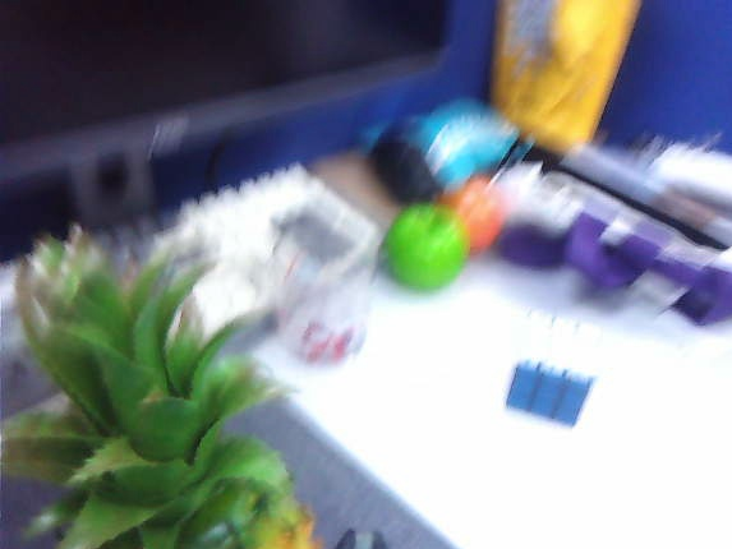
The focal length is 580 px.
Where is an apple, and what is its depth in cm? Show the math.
Location: (427, 239)
Opposite edges: (426, 204), (426, 289)
Apparent size = 289 − 204 = 85 px
Actual size ≈ 8.1 cm
Depth = focal length × actual size / apparent size = 580 × 8.1 / 85 = 55.3 cm
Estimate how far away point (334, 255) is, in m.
0.52
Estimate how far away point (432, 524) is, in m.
0.37
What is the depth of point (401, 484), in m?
0.39
